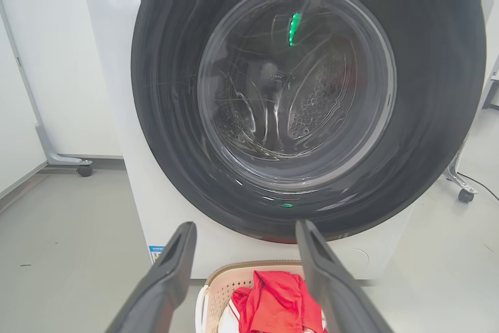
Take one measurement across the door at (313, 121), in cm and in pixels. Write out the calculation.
Actual size: about 43.8 cm
Endpoints: (140, 121), (471, 121)
Size in pixels = 471 - 140 = 331 px
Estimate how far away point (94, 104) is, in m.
0.845
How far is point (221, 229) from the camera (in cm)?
52.1
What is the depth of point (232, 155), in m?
0.457
